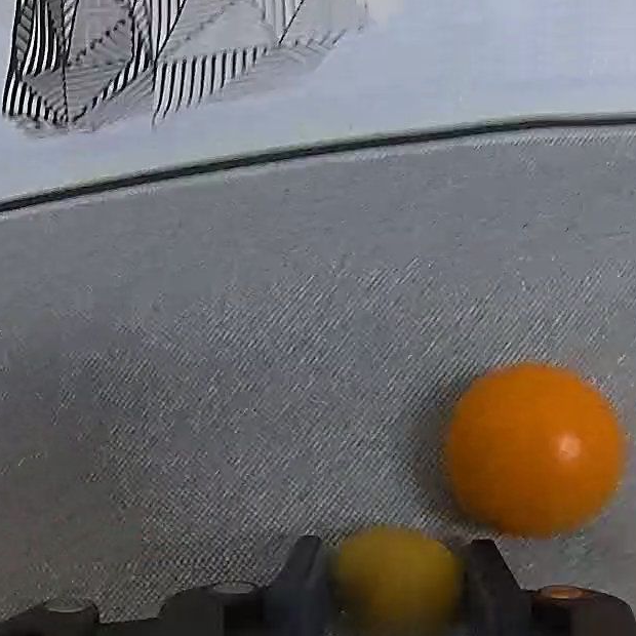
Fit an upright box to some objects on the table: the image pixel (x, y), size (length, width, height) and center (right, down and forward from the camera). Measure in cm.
1. orange fruit: [530, 449]; [3.7, 3.5, 2.3]; [4.7, 3.0, 15.9] cm

